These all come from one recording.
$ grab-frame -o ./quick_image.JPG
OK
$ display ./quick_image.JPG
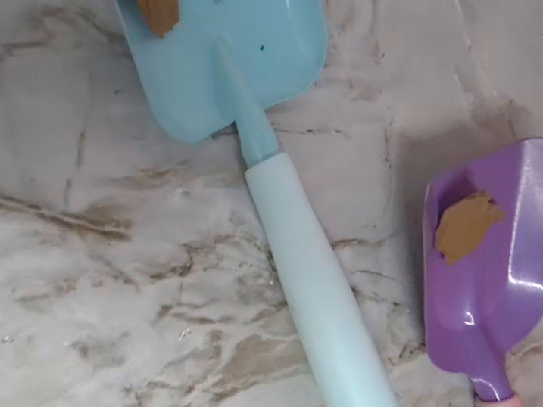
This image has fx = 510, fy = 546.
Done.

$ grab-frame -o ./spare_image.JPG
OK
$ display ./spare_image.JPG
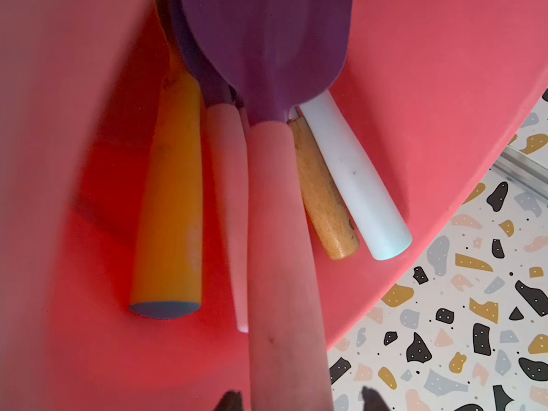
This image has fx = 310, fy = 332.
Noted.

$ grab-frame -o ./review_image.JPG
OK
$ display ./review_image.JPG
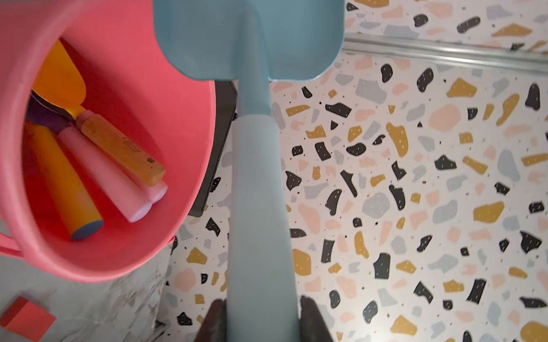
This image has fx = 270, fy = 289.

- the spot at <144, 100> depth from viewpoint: 11.7 inches.
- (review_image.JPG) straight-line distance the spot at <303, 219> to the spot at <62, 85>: 20.4 inches.
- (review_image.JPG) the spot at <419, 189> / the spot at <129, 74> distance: 23.7 inches.
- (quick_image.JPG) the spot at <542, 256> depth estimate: 9.5 inches.
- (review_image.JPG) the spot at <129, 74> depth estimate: 11.1 inches.
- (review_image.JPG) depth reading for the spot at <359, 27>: 23.0 inches.
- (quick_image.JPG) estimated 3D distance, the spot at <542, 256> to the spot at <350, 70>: 4.4 inches.
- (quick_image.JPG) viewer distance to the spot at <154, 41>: 6.9 inches.
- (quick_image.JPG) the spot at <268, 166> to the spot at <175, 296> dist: 2.2 inches.
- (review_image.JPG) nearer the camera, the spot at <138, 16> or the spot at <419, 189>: The spot at <138, 16>.
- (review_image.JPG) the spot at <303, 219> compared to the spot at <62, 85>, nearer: The spot at <62, 85>.
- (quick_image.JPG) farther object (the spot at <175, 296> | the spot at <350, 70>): The spot at <350, 70>.
